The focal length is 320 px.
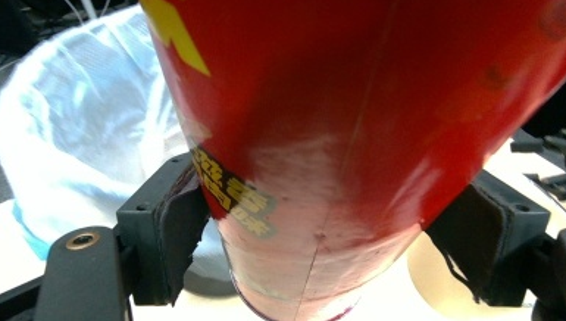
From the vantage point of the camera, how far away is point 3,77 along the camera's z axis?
1578mm

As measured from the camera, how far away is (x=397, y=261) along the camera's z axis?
1.411ft

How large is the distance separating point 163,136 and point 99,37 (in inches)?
4.94

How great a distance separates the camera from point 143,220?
7.0 centimetres

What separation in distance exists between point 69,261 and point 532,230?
98mm

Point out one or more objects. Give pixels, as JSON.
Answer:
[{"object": "red can", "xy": [344, 127]}]

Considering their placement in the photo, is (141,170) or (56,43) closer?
(56,43)

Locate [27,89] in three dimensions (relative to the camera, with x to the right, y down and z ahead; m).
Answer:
(-0.185, -0.052, 0.231)

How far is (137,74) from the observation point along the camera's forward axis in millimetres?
323

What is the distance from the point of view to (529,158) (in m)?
0.547

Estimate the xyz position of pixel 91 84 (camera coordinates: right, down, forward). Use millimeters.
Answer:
(-173, -69, 289)

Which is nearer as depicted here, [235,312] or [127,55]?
[127,55]

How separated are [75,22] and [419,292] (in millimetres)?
2174

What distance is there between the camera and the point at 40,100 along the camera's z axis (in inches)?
9.33

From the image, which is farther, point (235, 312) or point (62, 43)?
point (235, 312)

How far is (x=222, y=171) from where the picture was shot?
0.192 ft

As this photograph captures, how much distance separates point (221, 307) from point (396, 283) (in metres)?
0.224

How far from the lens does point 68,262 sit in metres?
0.061
